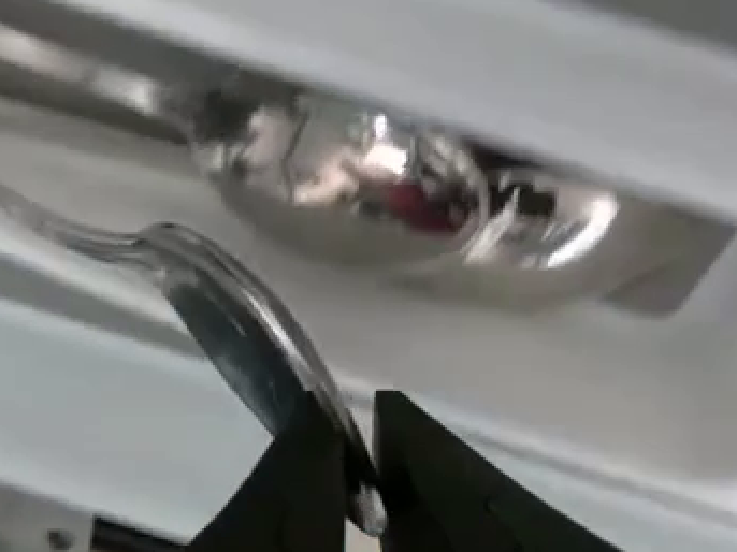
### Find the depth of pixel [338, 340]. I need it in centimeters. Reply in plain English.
The depth at pixel [338, 340] is 15 cm.

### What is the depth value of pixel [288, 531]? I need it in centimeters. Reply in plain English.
Measured from the camera, pixel [288, 531] is 6 cm away.

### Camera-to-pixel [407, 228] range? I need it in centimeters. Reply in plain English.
Along the camera's viewing axis, pixel [407, 228] is 14 cm out.

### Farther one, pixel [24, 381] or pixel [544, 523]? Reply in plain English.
Between pixel [24, 381] and pixel [544, 523], the greater distance from the camera belongs to pixel [24, 381].

